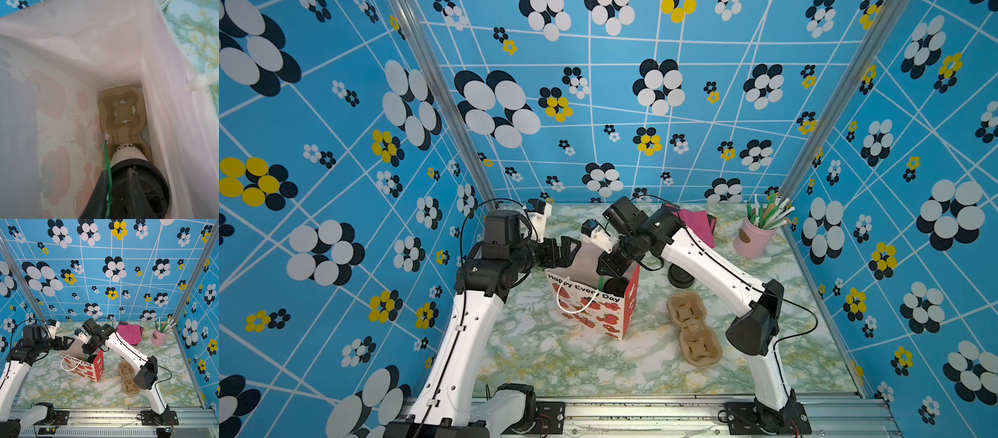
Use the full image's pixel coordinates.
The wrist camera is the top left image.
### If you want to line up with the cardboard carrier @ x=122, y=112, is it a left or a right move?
With respect to the fingers, the cardboard carrier @ x=122, y=112 is located on the right.

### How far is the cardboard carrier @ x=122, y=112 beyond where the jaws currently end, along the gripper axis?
In the gripper's forward direction, the gap from the tips to the cardboard carrier @ x=122, y=112 measures 8.2in.

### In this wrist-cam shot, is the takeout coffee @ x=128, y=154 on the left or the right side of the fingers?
To reach the takeout coffee @ x=128, y=154, the hand has to go right.

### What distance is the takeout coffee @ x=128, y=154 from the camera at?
In this image, the depth of the takeout coffee @ x=128, y=154 is roughly 7.2in.

